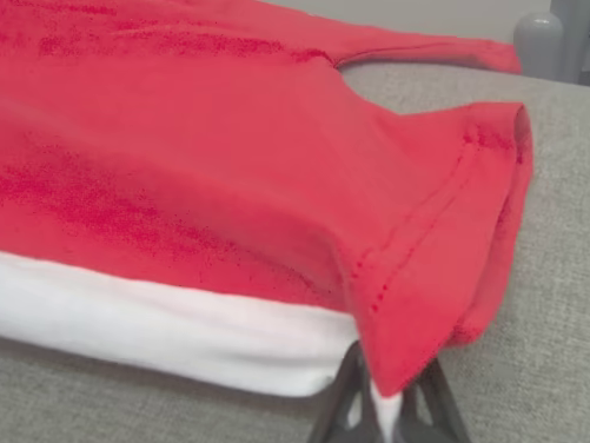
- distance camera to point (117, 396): 6.3 inches
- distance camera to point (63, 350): 6.8 inches
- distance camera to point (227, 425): 5.9 inches
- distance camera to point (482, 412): 5.6 inches
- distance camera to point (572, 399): 5.6 inches
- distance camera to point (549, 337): 6.1 inches
